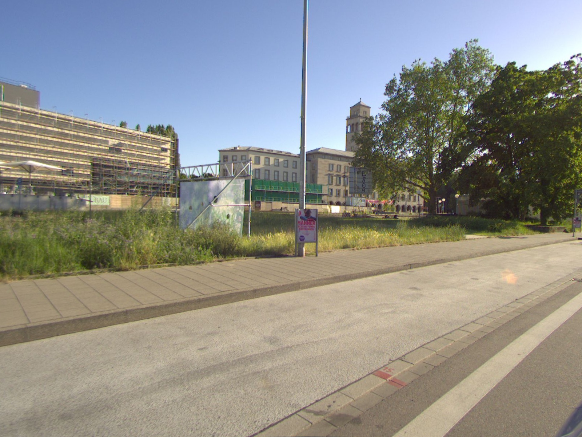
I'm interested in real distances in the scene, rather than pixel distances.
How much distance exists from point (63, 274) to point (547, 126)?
31.1 m

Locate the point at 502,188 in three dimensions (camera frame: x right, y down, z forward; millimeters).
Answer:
(21946, -3033, 36410)

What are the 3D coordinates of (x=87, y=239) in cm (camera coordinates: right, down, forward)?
(-412, 40, 758)

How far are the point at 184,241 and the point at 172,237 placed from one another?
534mm

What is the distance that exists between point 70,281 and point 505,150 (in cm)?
4680

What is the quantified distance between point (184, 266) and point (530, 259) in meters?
11.2

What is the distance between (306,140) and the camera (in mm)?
9831

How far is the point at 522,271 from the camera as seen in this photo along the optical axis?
9494mm

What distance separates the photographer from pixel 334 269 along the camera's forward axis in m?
7.73

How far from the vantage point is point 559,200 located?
31581 millimetres

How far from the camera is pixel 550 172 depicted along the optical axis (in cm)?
2752

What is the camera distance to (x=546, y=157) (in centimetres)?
2521

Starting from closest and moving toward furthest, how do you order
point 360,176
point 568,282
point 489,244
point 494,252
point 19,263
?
point 19,263 < point 568,282 < point 494,252 < point 489,244 < point 360,176

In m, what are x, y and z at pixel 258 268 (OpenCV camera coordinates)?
(-0.65, 1.00, 7.48)

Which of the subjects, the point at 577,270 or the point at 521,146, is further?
the point at 521,146

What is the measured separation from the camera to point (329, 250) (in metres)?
10.8

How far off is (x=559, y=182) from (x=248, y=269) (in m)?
31.4

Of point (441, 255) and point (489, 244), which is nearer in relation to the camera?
point (441, 255)

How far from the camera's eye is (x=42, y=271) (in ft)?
20.5

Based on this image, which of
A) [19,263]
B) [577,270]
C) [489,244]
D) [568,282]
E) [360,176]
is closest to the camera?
[19,263]

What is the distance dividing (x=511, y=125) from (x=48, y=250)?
35886 millimetres

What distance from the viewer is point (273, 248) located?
9893 mm

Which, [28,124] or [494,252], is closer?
[494,252]
